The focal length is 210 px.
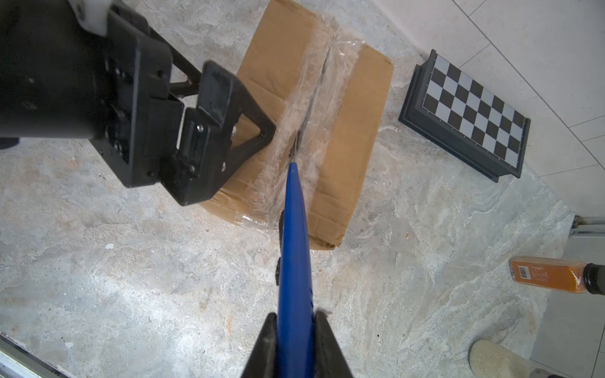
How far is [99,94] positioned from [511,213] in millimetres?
642

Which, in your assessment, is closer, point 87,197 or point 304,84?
point 304,84

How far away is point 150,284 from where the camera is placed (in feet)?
0.900

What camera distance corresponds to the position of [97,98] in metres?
0.095

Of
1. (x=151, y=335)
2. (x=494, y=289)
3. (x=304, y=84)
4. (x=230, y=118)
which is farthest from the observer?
(x=494, y=289)

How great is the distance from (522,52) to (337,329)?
0.532 m

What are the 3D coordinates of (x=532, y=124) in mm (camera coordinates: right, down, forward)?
(483, -151, 427)

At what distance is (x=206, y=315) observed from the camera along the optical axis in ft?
0.937

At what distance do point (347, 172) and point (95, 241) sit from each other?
312mm

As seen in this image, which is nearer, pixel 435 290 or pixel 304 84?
pixel 304 84

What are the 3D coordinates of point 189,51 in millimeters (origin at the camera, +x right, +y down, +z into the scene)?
(-153, -216, 320)

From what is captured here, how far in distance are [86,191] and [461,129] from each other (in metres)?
0.586

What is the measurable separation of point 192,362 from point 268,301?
117mm

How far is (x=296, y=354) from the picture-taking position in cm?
6.6

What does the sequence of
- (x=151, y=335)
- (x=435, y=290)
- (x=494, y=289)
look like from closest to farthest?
(x=151, y=335), (x=435, y=290), (x=494, y=289)

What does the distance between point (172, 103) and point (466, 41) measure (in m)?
0.538

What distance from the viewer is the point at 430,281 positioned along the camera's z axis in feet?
1.221

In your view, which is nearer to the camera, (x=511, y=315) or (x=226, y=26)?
(x=226, y=26)

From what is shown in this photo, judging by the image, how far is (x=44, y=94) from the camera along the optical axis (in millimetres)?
81

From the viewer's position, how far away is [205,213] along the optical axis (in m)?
0.299

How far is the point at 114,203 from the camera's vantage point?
27.6 centimetres

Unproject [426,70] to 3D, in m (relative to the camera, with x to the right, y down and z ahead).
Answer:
(0.240, -0.221, 0.376)

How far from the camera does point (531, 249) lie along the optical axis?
43.8cm
